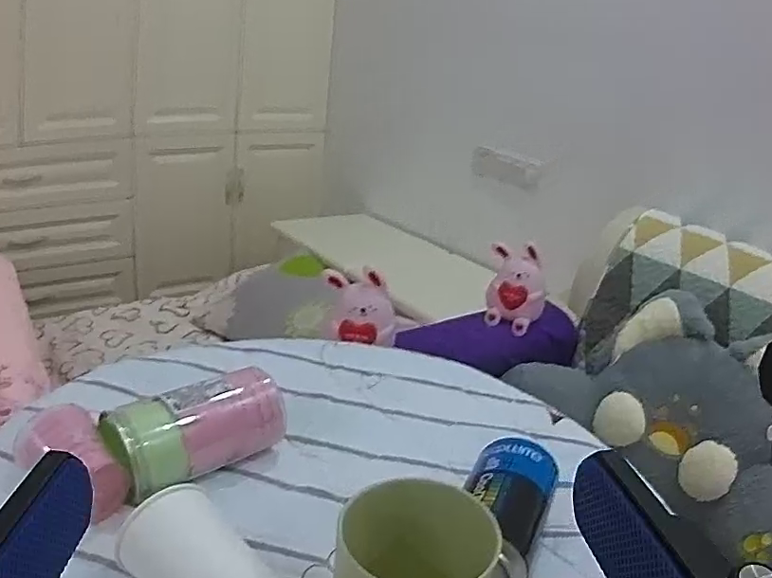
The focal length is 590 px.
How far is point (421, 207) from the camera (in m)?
1.876
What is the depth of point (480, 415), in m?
0.521
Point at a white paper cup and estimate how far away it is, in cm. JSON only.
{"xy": [175, 542], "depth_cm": 28.5}
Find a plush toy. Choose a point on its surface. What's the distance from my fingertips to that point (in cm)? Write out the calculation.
Where the fingertips would meet: at (327, 439), depth: about 13.1 cm
Plush toy: at (518, 290), depth: about 102.7 cm
Forward = object depth - fingertip depth = 102.7 - 13.1 = 89.6 cm
Right of the fingertips: about 34.5 cm
Down from the fingertips: about -3.0 cm
Distance = sqrt(forward^2 + right^2 + down^2) = sqrt(89.6^2 + 34.5^2 + (-3.0)^2) = 96.1 cm
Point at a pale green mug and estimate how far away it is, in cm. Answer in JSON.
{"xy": [417, 547], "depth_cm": 29.6}
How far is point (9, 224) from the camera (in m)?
1.760
